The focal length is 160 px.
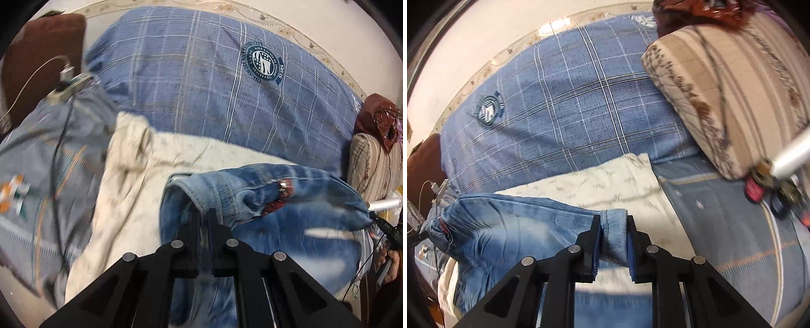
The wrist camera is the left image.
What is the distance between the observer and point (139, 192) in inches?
11.99

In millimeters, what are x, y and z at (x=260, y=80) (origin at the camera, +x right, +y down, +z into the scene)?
(175, -277, 377)

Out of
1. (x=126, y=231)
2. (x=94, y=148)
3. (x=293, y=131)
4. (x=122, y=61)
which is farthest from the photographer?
(x=293, y=131)

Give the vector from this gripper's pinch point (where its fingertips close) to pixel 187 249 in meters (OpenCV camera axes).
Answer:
(-0.007, 0.005, -0.056)

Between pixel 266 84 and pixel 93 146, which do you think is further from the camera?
pixel 266 84

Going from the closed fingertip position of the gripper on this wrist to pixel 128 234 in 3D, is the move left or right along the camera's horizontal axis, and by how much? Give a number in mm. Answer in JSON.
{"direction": "left", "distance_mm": 129}

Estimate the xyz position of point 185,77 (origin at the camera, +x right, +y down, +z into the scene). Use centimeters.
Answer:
(-4.4, -26.7, 36.9)

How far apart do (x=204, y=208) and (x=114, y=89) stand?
0.44m

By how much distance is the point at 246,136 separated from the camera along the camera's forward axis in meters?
0.46

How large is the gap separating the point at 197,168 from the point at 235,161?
11.3cm

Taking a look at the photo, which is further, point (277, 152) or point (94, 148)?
point (277, 152)

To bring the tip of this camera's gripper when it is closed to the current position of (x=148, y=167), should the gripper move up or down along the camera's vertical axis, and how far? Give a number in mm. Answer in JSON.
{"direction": "up", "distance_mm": 48}

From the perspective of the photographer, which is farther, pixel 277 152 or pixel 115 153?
pixel 277 152

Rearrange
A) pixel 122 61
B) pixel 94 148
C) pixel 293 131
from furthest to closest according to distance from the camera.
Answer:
pixel 293 131 → pixel 122 61 → pixel 94 148

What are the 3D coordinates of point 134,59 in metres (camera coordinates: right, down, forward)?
(-0.191, -0.324, 0.322)

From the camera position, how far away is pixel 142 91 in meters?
0.37

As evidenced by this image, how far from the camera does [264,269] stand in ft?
0.19

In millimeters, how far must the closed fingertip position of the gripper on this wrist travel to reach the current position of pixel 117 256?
193

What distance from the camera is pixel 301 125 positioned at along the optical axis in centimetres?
44.0

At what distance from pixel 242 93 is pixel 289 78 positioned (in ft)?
0.60

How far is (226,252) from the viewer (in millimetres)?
72

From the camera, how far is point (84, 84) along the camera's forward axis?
32.0 cm

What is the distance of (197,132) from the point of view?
0.45 meters

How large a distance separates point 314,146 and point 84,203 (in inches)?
28.26

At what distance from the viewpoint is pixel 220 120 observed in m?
0.43

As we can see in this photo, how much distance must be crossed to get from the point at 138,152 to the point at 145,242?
18.8cm

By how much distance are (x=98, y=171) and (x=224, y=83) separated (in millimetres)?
391
